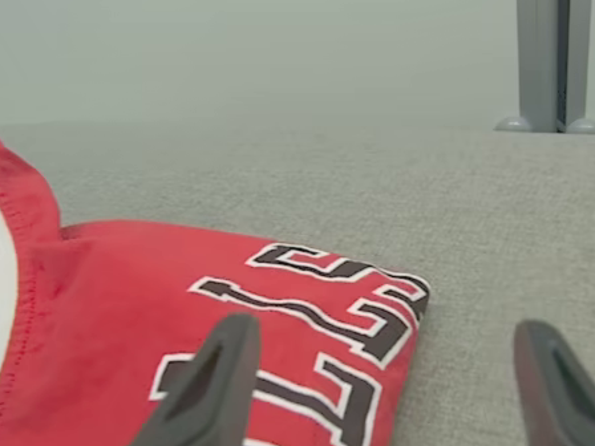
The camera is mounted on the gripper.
<question>is the spot at pixel x=234, y=171 nearer to camera compared to the spot at pixel x=44, y=262</question>
<answer>No.</answer>
<question>Which is closer to where the photo was taken from, the spot at pixel x=27, y=359 or the spot at pixel x=77, y=108?</question>
<answer>The spot at pixel x=27, y=359.</answer>
<question>farther from camera: the spot at pixel x=142, y=76 or the spot at pixel x=452, y=413?</question>
<answer>The spot at pixel x=142, y=76.</answer>
<question>The spot at pixel x=338, y=323 is how far from the camera (millimetres)?</question>
<answer>About 183 mm.</answer>
<question>what is distance between the spot at pixel x=234, y=171 and the spot at pixel x=44, y=262
Measure in millimetres.</question>
<answer>About 171 mm.</answer>
